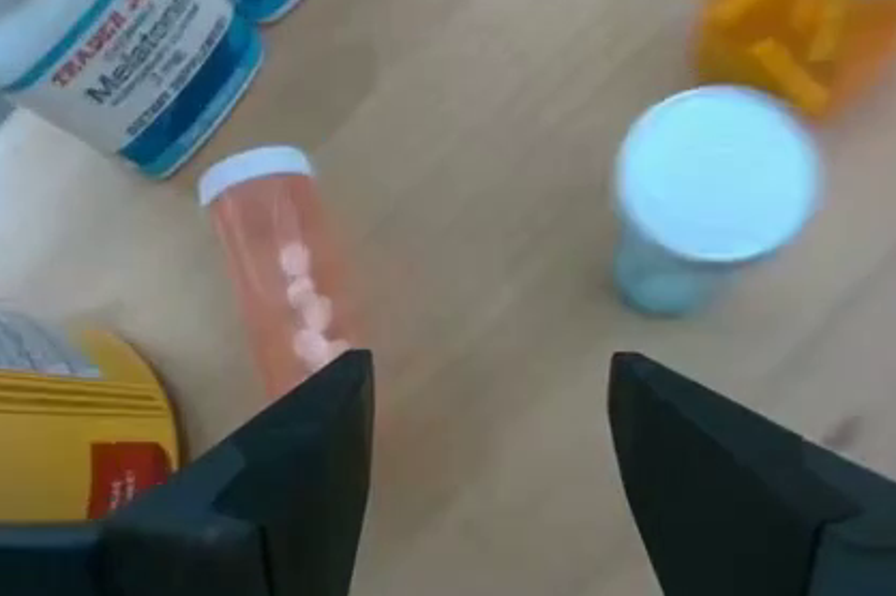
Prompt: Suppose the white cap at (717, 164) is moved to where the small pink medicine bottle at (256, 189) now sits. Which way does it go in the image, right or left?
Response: left

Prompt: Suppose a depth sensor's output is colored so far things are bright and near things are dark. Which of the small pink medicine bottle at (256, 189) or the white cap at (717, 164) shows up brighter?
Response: the small pink medicine bottle

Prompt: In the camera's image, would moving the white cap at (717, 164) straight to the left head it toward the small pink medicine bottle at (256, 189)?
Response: yes

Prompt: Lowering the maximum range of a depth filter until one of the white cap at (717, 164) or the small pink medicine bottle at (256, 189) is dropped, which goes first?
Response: the small pink medicine bottle

